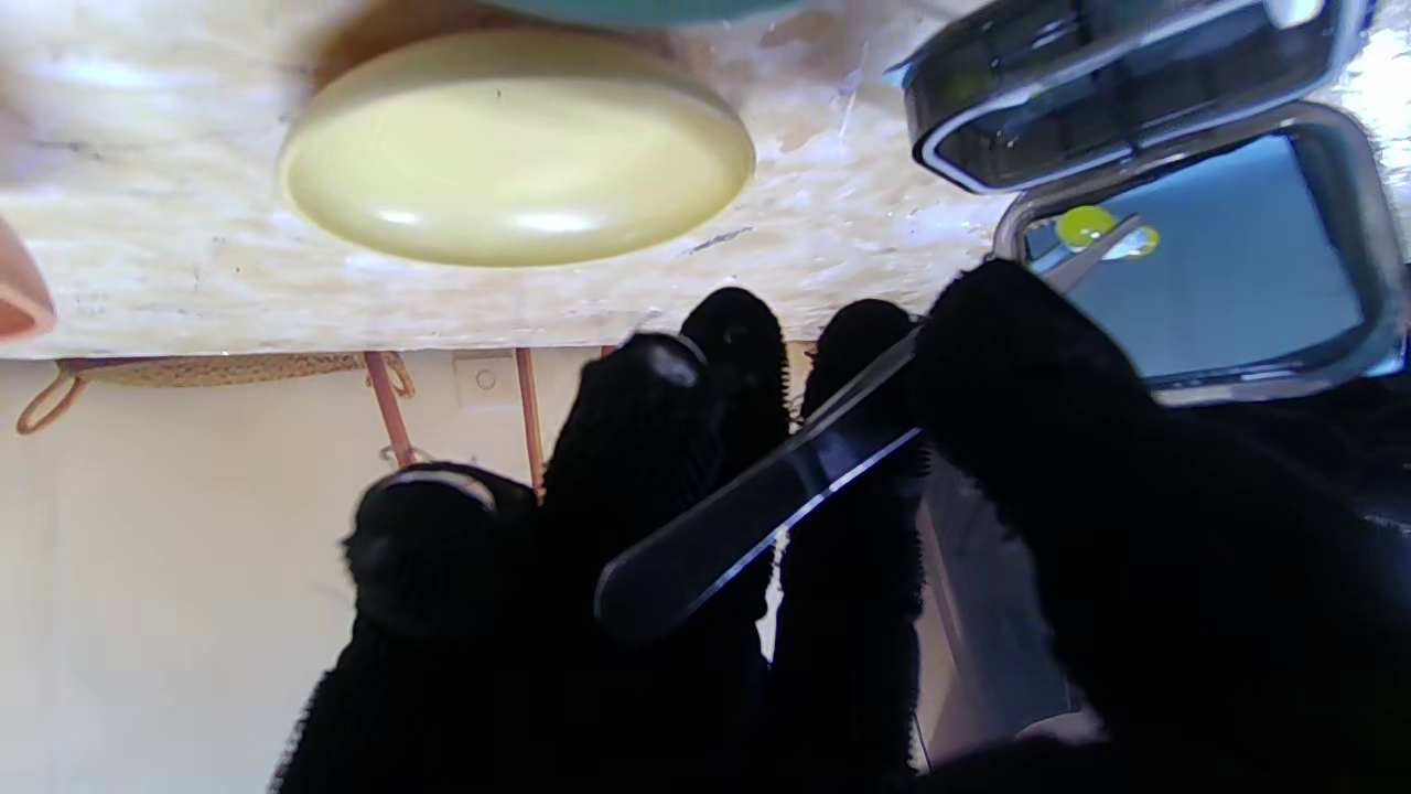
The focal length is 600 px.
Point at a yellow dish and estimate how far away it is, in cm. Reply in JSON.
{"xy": [507, 147], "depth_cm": 14.1}
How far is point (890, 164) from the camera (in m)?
0.193
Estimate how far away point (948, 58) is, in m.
0.121
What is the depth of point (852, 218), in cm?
24.6
